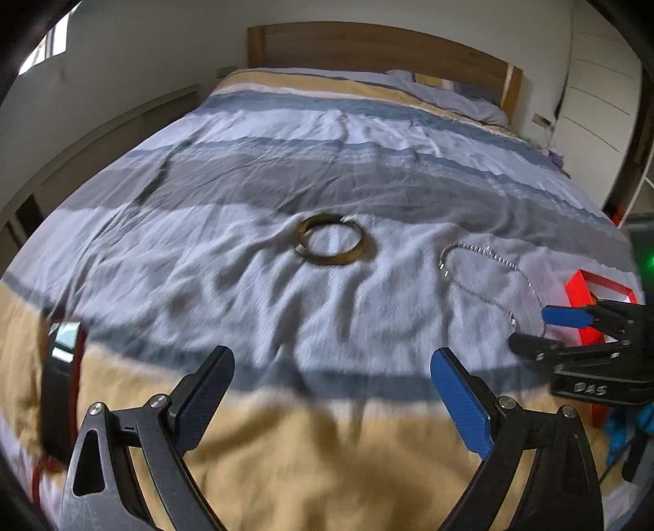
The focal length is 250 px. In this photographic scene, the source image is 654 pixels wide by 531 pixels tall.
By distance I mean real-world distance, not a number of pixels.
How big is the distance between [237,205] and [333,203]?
0.116 m

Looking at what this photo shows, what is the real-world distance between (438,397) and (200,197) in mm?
344

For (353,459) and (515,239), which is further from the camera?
(515,239)

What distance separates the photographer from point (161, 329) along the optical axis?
168 mm

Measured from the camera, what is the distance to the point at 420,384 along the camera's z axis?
161 millimetres

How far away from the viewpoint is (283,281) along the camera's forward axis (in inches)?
8.28

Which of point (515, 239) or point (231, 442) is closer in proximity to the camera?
point (231, 442)

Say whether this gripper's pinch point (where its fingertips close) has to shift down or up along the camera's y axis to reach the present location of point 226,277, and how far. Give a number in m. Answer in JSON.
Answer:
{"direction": "up", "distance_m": 0.036}

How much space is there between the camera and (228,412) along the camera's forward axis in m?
0.136

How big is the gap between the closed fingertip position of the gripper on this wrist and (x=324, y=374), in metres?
0.046

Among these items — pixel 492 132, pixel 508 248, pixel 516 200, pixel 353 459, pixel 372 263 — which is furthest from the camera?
pixel 492 132

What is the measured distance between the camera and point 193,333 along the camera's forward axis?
0.171m

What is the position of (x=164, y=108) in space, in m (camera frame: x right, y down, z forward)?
(-1.066, -1.082, 1.055)

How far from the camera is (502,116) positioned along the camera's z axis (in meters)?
1.011

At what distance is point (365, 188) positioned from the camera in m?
0.324

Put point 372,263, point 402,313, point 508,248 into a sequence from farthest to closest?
point 508,248 → point 372,263 → point 402,313

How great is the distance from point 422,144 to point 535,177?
15.27 inches

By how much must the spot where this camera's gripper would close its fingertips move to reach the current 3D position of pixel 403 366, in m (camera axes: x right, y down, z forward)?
(0.052, 0.029, 0.040)

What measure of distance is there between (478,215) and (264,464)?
0.375m

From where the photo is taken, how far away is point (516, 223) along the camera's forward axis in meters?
0.315

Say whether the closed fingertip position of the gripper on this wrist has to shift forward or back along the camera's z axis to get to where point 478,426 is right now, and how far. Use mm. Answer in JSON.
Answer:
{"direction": "back", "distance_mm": 69}

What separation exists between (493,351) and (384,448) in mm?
121

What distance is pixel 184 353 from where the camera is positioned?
0.159 meters

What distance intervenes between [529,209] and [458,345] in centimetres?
37.2

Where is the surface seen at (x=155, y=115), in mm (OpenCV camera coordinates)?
(-1078, -988, 1000)

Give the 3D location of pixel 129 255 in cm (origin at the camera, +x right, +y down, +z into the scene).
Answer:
(-22.7, -2.6, 21.3)
